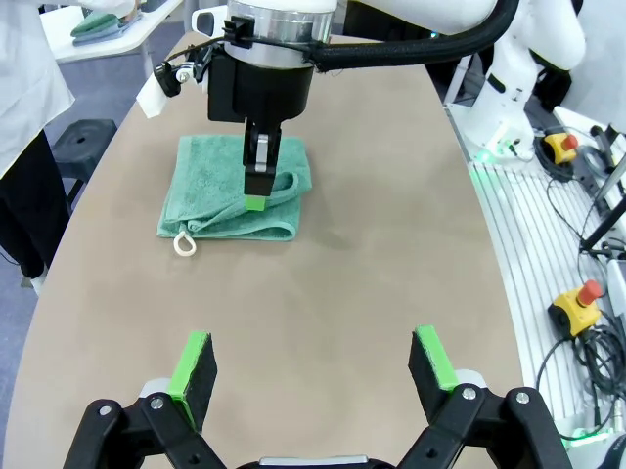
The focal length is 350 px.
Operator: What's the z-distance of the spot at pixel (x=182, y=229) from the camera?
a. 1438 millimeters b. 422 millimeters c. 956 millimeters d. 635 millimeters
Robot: b
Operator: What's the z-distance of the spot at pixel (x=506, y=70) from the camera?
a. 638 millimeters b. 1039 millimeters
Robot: a
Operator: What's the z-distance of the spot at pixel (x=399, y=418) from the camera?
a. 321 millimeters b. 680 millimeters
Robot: a
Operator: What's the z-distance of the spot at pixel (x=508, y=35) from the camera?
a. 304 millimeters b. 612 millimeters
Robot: b
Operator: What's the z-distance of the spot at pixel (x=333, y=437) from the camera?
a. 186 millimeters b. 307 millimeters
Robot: b
